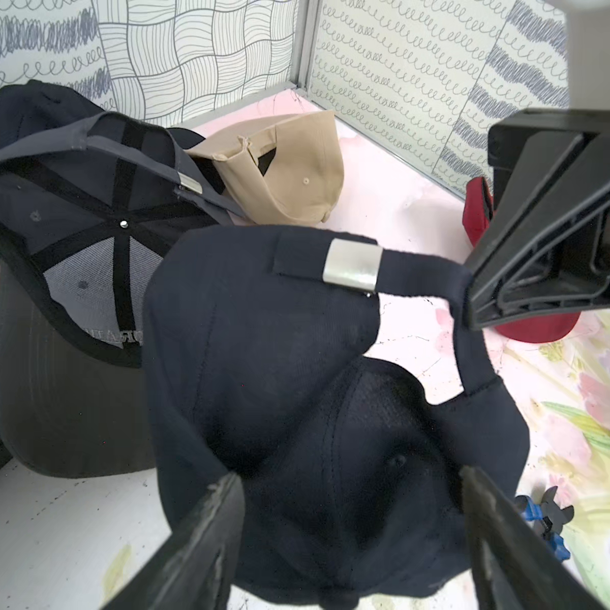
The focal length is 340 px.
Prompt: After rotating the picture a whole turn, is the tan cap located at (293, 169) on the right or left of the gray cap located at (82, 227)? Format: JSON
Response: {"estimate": "right"}

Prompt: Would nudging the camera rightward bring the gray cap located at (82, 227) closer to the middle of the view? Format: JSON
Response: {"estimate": "no"}

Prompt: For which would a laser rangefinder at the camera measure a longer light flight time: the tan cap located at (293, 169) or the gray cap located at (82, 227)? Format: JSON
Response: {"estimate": "the tan cap"}

